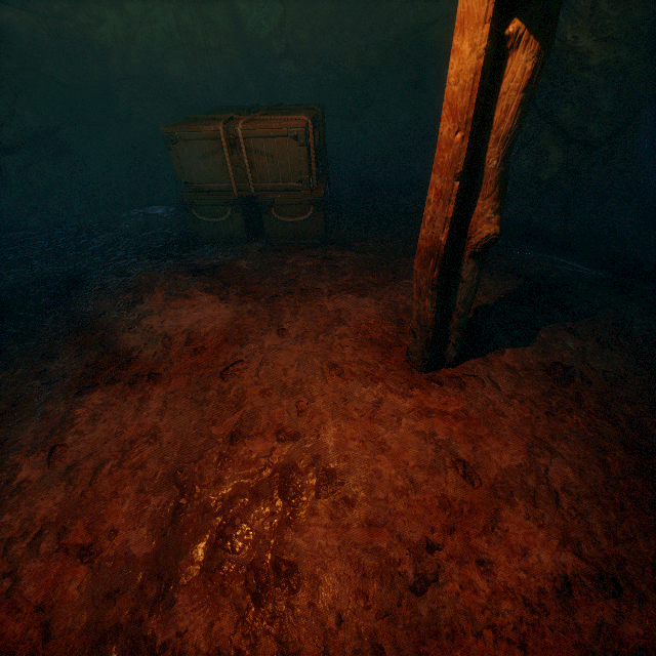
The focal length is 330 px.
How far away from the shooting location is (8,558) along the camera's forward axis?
78.7 inches

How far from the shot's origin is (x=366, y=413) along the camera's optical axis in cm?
272

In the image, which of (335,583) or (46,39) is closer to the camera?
(335,583)

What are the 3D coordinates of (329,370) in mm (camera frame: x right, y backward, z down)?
(15, -3096, 401)

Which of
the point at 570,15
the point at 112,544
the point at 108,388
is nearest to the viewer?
the point at 112,544

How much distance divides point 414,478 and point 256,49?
910 centimetres

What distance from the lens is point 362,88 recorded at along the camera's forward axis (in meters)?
6.84

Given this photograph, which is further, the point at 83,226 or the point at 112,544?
the point at 83,226

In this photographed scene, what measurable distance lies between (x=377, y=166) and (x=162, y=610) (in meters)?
7.92

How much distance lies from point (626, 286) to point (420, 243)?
11.2 feet

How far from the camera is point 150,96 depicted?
7086 mm

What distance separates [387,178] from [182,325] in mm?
5808

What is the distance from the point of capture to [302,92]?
7.56 metres

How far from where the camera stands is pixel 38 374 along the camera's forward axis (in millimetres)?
3416

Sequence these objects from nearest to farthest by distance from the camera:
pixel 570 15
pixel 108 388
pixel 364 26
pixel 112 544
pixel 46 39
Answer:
pixel 112 544, pixel 108 388, pixel 570 15, pixel 364 26, pixel 46 39

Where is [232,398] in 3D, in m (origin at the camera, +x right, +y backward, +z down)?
(-0.86, -2.95, 0.63)

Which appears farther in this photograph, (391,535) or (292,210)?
(292,210)

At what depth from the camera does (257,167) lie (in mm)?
4664

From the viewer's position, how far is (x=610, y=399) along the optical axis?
9.13ft

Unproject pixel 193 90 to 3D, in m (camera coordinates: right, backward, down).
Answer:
(-3.08, -7.49, -5.42)

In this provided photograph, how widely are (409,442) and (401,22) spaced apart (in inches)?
281

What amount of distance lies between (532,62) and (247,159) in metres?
3.74

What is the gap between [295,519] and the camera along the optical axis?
7.10 feet
